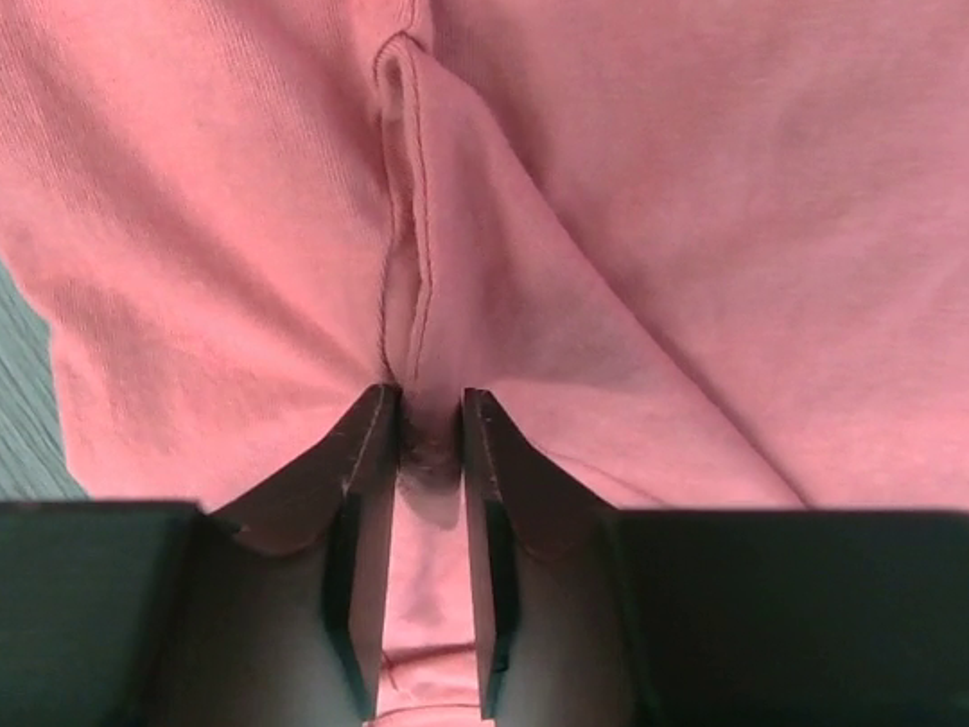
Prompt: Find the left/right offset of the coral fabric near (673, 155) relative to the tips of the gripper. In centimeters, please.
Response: 5 cm right to line up with the coral fabric near (673, 155).

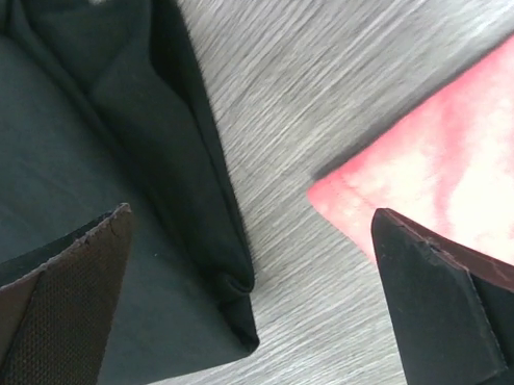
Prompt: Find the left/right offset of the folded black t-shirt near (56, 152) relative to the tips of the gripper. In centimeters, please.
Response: 9 cm left to line up with the folded black t-shirt near (56, 152).

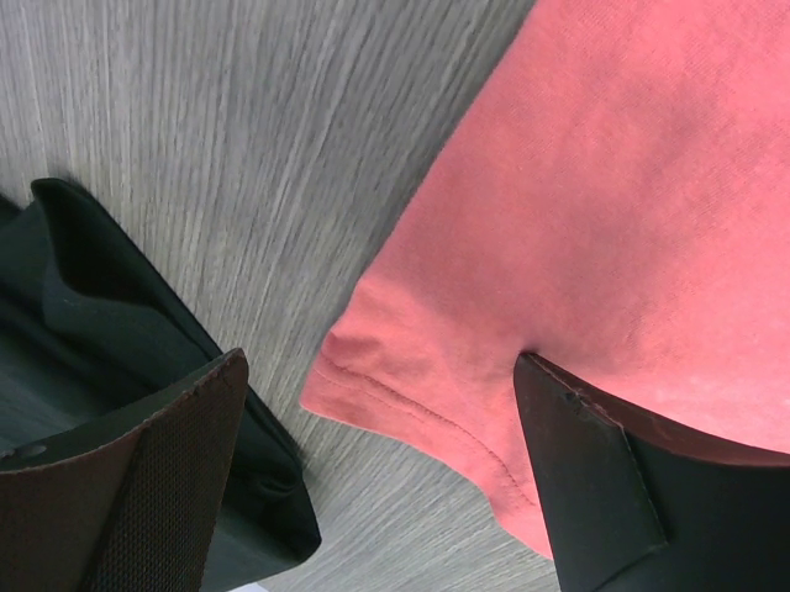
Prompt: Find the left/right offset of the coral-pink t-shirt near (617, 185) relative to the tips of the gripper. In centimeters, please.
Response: 6 cm right to line up with the coral-pink t-shirt near (617, 185).

